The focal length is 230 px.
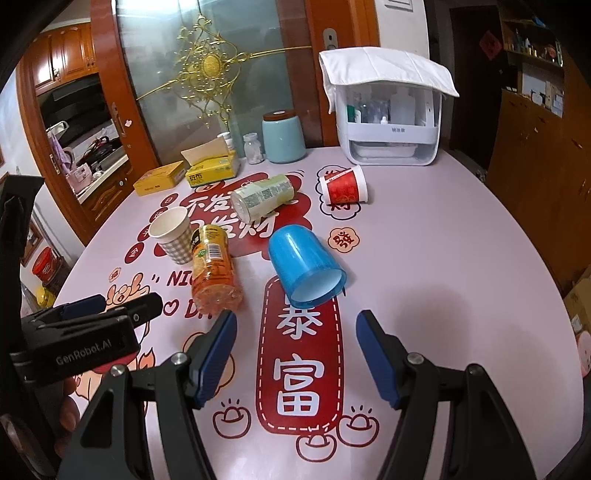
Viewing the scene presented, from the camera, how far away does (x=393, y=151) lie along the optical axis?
48.1 centimetres

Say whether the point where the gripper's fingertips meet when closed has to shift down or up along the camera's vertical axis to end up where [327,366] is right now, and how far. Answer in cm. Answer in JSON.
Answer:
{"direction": "down", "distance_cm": 8.4}

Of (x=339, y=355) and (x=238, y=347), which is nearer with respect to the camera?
(x=339, y=355)

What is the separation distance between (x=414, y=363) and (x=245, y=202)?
0.343 metres

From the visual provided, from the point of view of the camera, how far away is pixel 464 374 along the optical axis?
2.54 inches

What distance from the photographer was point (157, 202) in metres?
0.554

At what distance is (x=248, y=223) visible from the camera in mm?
403

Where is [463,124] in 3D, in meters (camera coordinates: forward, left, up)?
(1.912, -2.117, 1.636)

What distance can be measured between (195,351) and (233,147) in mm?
627

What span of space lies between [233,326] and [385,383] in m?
0.081

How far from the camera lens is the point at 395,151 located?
1.572 feet

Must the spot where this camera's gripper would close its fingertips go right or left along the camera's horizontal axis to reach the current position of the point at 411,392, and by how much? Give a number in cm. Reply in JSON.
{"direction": "right", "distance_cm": 3.9}

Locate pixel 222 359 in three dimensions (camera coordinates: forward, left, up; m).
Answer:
(0.095, 0.035, -0.050)

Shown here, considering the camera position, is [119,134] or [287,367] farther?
[119,134]

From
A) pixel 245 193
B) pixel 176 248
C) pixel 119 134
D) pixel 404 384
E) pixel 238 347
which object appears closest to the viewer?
pixel 404 384

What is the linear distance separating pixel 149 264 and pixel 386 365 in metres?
0.439

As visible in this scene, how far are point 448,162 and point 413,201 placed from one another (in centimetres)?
28.5

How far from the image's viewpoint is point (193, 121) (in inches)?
23.78

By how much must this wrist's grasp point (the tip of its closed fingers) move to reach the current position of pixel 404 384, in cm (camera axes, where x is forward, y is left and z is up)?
(-6.2, -3.9, -1.2)

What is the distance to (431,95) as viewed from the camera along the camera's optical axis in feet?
1.142

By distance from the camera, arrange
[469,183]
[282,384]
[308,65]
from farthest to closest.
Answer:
[308,65], [469,183], [282,384]

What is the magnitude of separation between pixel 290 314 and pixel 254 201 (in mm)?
201

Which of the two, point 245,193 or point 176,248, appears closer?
point 176,248

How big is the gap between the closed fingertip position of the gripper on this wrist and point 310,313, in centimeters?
14.5

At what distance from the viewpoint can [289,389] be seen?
0.208m

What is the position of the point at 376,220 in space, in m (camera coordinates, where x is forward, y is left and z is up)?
(0.370, -0.139, 0.057)

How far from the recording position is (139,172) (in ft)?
2.319
